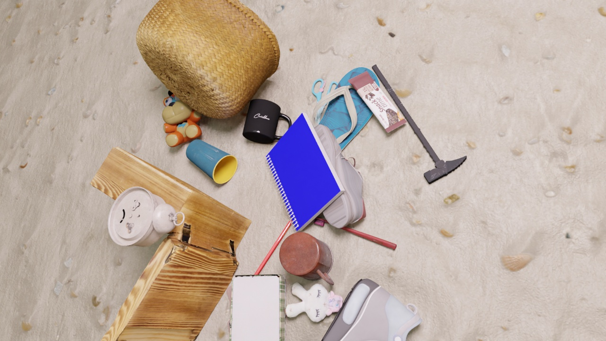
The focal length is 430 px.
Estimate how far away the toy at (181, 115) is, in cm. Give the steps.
Opposite edges: (170, 91), (170, 147)
Actual size across the line of sight: about 14.8 cm
Size in pixels = 147 - 91 = 56 px
Depth = focal length * actual size / size in pixels = 430 * 14.8 / 56 = 113.6 cm
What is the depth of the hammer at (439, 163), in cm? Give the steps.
Opposite edges: (371, 68), (463, 162)
Actual size across the line of sight: about 29.9 cm
Size in pixels = sqrt((463 - 371)^2 + (162 - 68)^2) = 132 px
Depth = focal length * actual size / size in pixels = 430 * 29.9 / 132 = 97.4 cm
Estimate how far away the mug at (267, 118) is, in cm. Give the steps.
Opposite edges: (244, 122), (291, 122)
Actual size across the line of sight: about 11.6 cm
Size in pixels = 291 - 244 = 47 px
Depth = focal length * actual size / size in pixels = 430 * 11.6 / 47 = 106.1 cm
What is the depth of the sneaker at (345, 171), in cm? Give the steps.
Opposite edges: (327, 127), (338, 228)
Actual size across the line of sight: about 22.4 cm
Size in pixels = sqrt((338 - 327)^2 + (228 - 127)^2) = 102 px
Depth = focal length * actual size / size in pixels = 430 * 22.4 / 102 = 94.4 cm
